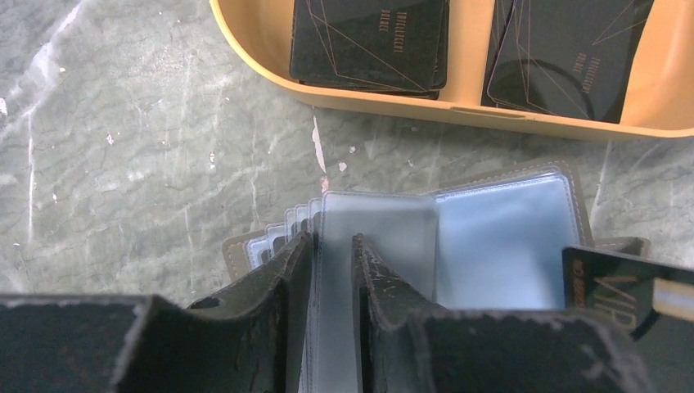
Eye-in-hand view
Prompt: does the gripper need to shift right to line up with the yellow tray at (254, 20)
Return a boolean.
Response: False

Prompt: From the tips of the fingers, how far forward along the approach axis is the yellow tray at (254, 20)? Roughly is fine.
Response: Looks like 6 cm.

